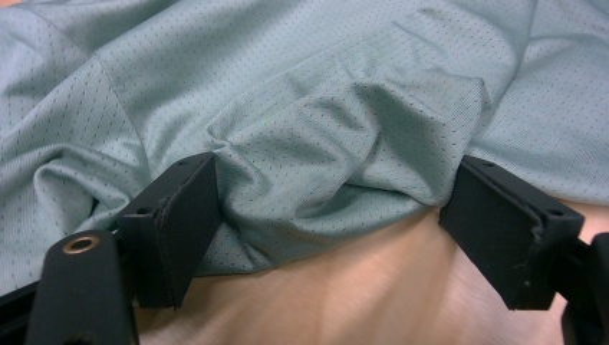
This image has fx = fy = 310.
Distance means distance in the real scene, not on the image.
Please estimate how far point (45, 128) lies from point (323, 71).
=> 104 mm
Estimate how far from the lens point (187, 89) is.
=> 126 mm
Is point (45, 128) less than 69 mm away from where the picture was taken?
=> no
